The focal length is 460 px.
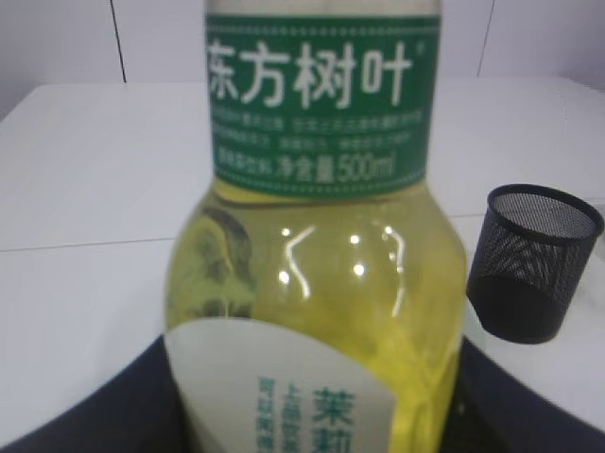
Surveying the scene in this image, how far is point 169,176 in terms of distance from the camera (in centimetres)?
61.9

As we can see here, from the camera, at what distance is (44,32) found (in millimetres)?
882

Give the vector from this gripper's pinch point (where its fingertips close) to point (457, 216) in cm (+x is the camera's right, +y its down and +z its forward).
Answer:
(17.9, -2.5, 43.0)

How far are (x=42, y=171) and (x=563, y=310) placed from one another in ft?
2.037

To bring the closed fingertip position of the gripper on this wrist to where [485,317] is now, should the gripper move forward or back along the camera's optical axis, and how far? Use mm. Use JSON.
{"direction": "forward", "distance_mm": 271}

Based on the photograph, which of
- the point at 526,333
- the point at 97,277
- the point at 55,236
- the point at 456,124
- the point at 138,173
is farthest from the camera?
the point at 456,124

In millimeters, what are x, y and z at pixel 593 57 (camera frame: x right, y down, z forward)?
(683, -364, 1104)

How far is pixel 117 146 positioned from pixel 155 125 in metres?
0.096

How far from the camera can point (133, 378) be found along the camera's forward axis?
8.3 centimetres

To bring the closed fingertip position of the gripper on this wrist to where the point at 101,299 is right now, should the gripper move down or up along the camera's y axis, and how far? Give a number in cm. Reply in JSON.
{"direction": "down", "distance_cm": 4.6}

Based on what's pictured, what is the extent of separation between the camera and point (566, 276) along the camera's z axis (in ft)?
1.141

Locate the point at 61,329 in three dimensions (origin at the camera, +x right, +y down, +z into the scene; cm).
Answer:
(-19.4, 9.6, 37.8)

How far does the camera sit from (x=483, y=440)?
0.069m

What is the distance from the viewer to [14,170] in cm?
62.0

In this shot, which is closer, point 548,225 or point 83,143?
point 548,225

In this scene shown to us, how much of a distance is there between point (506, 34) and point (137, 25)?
0.778 meters

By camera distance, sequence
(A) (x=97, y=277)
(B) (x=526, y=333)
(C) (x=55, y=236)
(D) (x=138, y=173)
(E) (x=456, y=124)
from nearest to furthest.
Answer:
(B) (x=526, y=333) → (A) (x=97, y=277) → (C) (x=55, y=236) → (D) (x=138, y=173) → (E) (x=456, y=124)

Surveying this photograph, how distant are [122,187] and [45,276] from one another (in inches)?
7.07

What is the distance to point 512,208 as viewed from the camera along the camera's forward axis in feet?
1.326

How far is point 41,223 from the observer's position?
51.2cm

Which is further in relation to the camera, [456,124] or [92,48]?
[92,48]

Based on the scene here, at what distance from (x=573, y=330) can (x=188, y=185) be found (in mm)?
448

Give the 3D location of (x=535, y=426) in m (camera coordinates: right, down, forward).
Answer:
(0.033, 0.031, 0.067)

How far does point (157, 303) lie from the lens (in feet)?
1.338

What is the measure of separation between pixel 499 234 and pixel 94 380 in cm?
31.9

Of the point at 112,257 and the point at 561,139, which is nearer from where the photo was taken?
the point at 112,257

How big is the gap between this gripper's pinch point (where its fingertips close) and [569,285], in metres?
0.310
